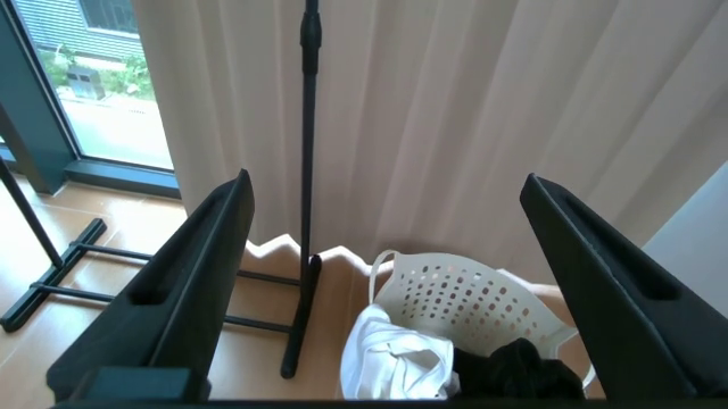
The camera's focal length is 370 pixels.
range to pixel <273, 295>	116.3 cm.
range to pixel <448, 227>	113.7 cm.
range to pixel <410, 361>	57.7 cm.
